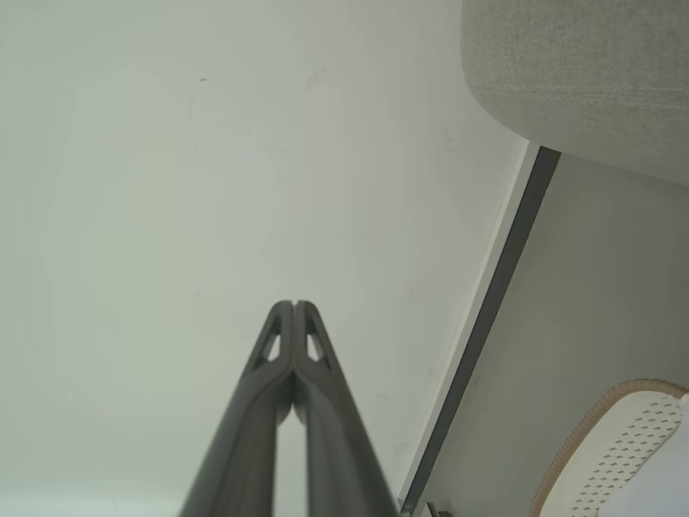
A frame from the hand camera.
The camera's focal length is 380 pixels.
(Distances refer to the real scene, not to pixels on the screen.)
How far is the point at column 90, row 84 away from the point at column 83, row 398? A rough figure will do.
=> 25 inches.
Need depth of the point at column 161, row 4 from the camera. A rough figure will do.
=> 19 inches.
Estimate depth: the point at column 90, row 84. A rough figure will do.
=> 20 inches.
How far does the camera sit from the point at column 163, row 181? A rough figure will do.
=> 23 inches.
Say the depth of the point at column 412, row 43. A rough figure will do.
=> 23 inches.
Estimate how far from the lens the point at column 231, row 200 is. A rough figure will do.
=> 24 inches.
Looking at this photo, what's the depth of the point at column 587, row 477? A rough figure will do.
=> 18 inches.
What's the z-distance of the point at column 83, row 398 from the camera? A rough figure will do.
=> 28 inches.
